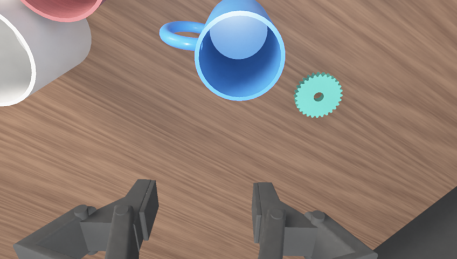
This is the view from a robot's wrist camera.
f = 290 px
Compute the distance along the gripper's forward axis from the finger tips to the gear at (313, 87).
8.7 in
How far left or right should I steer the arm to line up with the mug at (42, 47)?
5.7 in left
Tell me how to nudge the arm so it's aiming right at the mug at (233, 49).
0.5 in right, then 0.3 in up
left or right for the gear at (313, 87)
right
